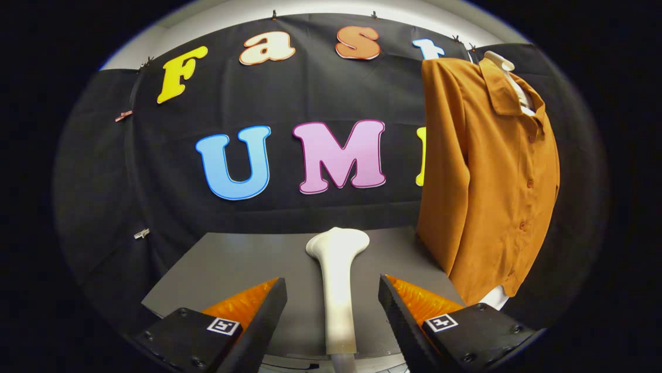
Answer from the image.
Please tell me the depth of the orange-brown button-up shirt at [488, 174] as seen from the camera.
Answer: approximately 22.4 cm
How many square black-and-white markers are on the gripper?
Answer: Two
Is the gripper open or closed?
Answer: Open
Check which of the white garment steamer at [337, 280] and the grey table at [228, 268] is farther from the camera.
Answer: the grey table
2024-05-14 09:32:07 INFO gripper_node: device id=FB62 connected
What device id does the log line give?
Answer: FB62
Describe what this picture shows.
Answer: A gripper with two orange-lined fingers faces a grey table with a white, long-necked object in front, an orange-brown shirt hanging on the right, and colourful letters on a black curtain behind.
